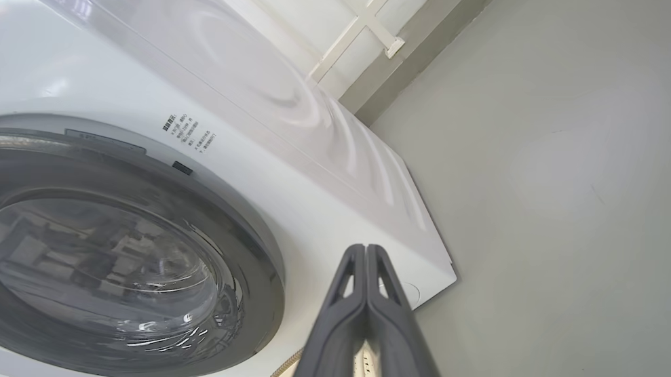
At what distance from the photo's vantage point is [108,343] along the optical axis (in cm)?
52.4

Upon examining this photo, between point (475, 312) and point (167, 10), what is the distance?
57.3 centimetres

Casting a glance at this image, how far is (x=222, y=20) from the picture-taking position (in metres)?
0.517

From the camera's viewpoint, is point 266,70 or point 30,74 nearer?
point 30,74

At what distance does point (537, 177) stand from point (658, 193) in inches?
6.33

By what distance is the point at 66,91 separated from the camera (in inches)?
12.22

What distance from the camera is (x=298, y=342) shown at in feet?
1.890

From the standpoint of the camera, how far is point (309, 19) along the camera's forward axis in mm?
1022

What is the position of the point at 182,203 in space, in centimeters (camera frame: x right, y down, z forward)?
(-15.0, 1.5, 33.5)

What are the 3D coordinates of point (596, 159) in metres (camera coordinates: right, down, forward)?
(0.374, -0.042, 0.450)

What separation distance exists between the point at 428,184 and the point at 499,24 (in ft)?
1.545

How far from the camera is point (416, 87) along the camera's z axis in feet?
3.223

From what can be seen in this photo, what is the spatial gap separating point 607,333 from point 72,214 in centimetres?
61.4

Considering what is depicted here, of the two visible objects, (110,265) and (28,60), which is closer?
(28,60)

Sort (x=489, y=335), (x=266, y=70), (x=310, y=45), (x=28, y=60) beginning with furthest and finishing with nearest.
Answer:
(x=310, y=45) > (x=266, y=70) > (x=489, y=335) > (x=28, y=60)

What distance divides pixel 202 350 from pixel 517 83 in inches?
29.74

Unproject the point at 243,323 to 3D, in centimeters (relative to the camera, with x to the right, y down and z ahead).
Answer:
(-12.7, 18.8, 46.3)

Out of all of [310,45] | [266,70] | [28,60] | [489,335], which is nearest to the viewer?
[28,60]

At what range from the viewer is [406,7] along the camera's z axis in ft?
3.501

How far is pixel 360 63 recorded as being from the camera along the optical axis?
1.116m

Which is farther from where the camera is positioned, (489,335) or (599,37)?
(599,37)

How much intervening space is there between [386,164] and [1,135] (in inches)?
20.48

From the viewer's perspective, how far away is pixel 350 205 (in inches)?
16.20
